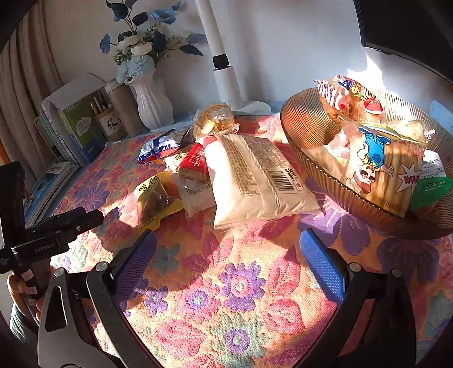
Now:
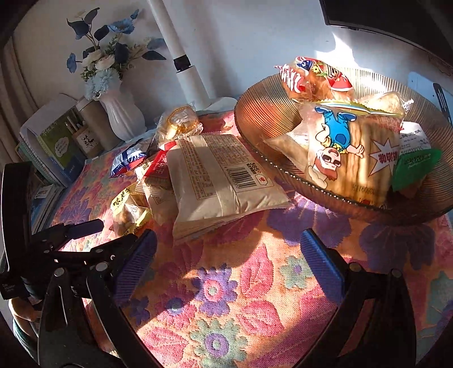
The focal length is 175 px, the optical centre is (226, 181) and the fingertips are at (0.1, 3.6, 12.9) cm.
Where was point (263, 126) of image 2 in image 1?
[299, 135]
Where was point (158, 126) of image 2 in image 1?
[194, 120]
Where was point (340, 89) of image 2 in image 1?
[372, 111]
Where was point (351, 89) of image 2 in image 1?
[382, 113]
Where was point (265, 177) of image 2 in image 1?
[301, 183]
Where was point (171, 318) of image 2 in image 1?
[192, 311]
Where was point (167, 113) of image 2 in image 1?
[203, 108]
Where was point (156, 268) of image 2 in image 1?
[181, 259]
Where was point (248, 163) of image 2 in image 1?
[286, 168]
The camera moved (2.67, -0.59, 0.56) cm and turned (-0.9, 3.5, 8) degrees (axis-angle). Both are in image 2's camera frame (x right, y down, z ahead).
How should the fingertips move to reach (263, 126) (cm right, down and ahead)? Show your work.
Same point in image 1: (299, 135)
Lens distortion: too large to triangulate
Depth by eye: about 19.3 cm
Right of the camera: about 4.2 cm
Down from the camera: about -6.4 cm
Offset = (right, down, depth) - fingertips = (4.2, -6.4, 19.3) - (0.1, 3.6, 12.9) = (4.1, -10.0, 6.4) cm
Between the fingers? no
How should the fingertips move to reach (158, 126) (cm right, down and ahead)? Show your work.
Same point in image 1: (194, 120)
Lens distortion: too large to triangulate
Depth by eye: about 25.3 cm
Right of the camera: about -10.8 cm
Down from the camera: about -8.7 cm
Offset = (right, down, depth) - fingertips = (-10.8, -8.7, 25.3) - (0.1, 3.6, 12.9) = (-10.9, -12.3, 12.4) cm
Between the fingers? no
